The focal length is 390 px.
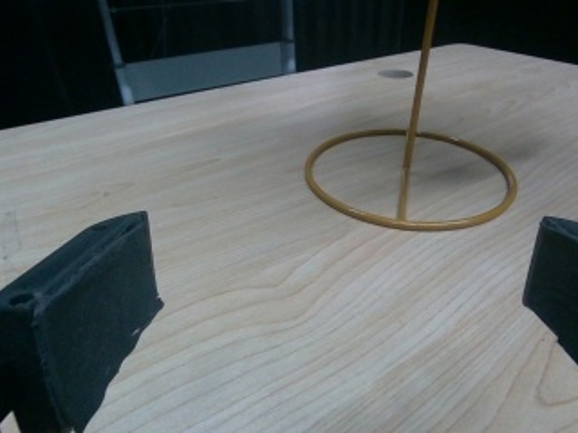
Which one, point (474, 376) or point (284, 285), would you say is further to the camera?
point (284, 285)

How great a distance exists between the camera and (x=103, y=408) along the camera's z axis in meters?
0.156

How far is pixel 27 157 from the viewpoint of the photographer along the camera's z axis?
353mm

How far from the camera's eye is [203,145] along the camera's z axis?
364 millimetres

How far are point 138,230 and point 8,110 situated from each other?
1.854m

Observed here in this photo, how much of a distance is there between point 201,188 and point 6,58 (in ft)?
5.017

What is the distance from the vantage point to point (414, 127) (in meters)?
0.285

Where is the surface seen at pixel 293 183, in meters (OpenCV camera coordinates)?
(0.004, -0.026, 0.300)

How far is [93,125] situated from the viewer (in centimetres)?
41.6

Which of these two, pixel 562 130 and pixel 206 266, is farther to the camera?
pixel 562 130

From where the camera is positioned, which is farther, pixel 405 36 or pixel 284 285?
pixel 405 36

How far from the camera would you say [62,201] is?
0.290 m

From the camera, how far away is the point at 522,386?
154 millimetres

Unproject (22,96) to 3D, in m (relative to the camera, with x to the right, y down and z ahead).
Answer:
(-0.989, -0.447, 1.475)

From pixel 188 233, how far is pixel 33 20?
55.39 inches

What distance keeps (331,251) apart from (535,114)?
32.1cm

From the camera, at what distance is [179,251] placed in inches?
9.28
